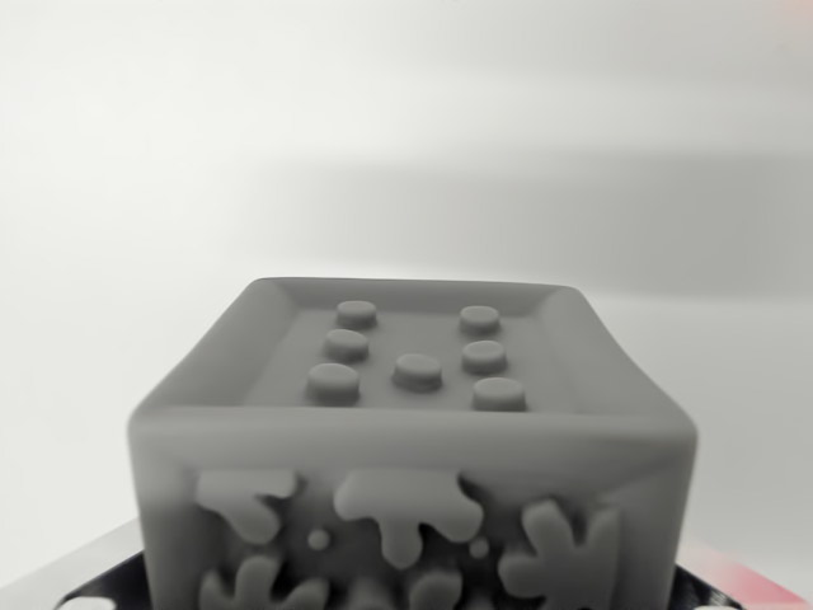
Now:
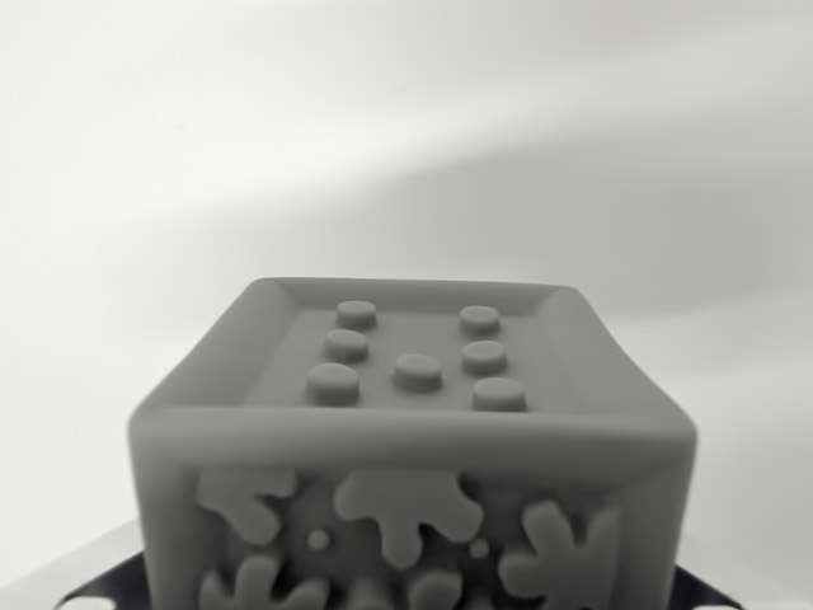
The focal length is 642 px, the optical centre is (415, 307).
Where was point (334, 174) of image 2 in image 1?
[67, 383]
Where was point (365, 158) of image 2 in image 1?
[90, 379]
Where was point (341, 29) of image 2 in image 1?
[90, 301]
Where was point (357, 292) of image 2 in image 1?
moved
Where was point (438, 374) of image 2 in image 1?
moved
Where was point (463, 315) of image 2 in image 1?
moved
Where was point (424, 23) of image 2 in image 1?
[147, 313]
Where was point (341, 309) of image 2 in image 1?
moved
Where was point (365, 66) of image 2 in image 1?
[102, 326]
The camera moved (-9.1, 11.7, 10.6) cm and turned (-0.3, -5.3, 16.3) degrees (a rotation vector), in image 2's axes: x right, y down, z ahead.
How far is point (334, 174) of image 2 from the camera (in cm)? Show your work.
Match in image 1: (67, 383)
Lens distortion: small
Without the rotation = (67, 383) rotated by (0.3, 5.3, -16.3) degrees = (173, 459)
Shift in y = 459 - 174 = 285 px
Pixels from centre = 459 - 307 = 152 px
Depth = (focal length · move down - pixels from centre · move ahead) / shift = (642 · 11.7 - 152 · 10.6) / 285 = (7511.4 - 1611.2) / 285 = 5900.2 / 285 = 20.7 cm
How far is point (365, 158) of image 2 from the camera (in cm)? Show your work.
Match in image 1: (90, 379)
Lens distortion: small
Without the rotation = (90, 379) rotated by (0.3, 5.3, -16.3) degrees = (192, 450)
Shift in y = 450 - 158 = 292 px
Pixels from centre = 450 - 307 = 143 px
Depth = (focal length · move down - pixels from centre · move ahead) / shift = (642 · 11.7 - 143 · 10.6) / 292 = (7511.4 - 1515.8) / 292 = 5995.6 / 292 = 20.5 cm
